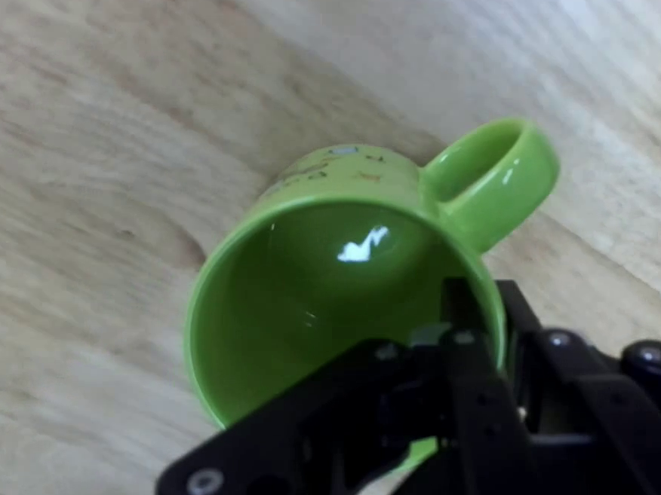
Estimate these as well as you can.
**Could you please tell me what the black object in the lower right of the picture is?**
It is a black mechanical gripper.

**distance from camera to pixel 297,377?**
Approximately 0.215 metres.

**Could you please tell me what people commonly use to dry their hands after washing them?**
A towel

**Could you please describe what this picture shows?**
A shiny green mug with small printed designs on its outside is seen from above on a light wood-patterned surface, with a black robotic gripper at its rim.

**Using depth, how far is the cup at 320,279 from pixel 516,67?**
Approximately 0.120 metres.

